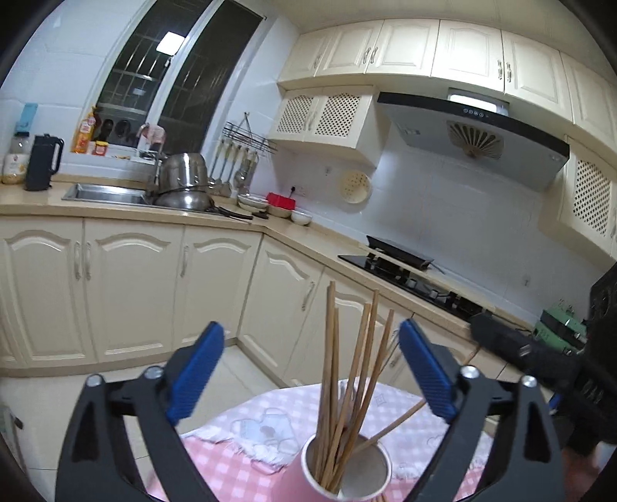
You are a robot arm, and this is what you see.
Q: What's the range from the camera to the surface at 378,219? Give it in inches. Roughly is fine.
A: 56 in.
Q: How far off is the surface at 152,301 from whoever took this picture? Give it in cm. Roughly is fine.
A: 84 cm.
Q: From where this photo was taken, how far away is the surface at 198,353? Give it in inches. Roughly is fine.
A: 3 in.
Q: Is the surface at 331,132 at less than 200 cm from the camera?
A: Yep.
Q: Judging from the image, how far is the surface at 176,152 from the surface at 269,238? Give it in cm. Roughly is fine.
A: 88 cm.
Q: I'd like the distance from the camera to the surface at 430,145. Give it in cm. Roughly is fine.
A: 114 cm.
